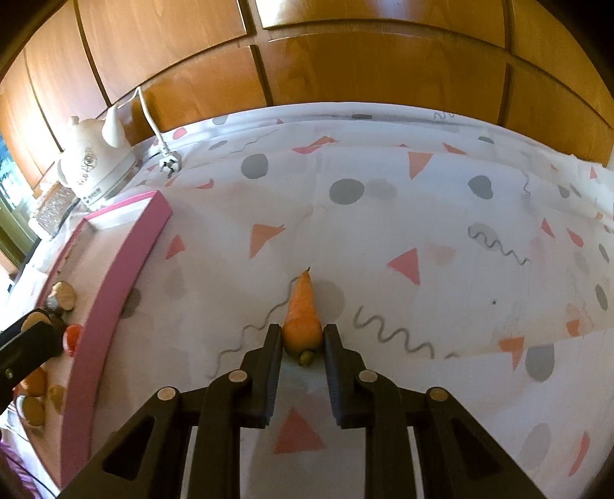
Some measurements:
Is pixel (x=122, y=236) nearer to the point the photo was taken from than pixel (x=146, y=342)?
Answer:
No.
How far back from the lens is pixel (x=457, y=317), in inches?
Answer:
4.7 inches.
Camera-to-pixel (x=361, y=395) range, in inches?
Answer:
2.9 inches.
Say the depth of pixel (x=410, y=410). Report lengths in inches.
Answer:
2.4 inches.
